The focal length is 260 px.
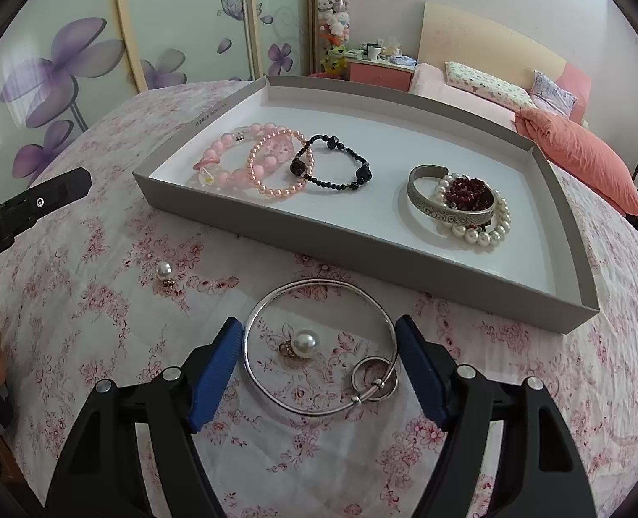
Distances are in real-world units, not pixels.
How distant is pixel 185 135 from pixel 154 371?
184 millimetres

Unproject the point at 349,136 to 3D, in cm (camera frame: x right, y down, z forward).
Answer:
(2.8, -11.3, 21.9)

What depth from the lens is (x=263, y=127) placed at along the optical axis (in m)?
0.211

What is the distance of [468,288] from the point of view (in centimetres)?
11.1

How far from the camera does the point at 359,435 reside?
9.3 cm

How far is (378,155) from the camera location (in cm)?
20.1

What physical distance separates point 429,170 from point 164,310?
0.207 metres

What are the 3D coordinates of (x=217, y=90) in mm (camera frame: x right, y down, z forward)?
(-162, -268, 326)

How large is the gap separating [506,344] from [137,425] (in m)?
0.204

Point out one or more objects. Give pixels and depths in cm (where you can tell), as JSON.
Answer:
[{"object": "thin silver bangle", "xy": [253, 318]}, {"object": "pearl earring", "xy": [303, 343], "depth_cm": 10.9}, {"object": "black bead bracelet", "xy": [333, 163]}, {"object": "grey tray", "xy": [362, 251], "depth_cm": 11.9}, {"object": "small ring", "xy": [374, 388]}]

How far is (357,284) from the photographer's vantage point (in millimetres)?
136

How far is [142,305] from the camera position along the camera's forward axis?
0.127 m

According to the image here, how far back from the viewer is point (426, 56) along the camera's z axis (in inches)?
53.72

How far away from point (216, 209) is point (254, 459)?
131 millimetres

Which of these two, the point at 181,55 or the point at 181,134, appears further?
the point at 181,55

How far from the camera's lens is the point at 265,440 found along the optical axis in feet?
0.302

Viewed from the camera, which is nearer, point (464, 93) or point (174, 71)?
point (174, 71)

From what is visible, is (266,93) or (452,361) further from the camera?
(266,93)
